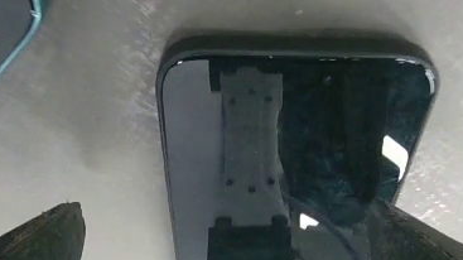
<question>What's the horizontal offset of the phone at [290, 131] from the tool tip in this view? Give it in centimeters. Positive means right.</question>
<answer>+1.9</answer>
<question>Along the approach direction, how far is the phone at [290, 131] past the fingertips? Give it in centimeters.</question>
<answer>1.2</answer>
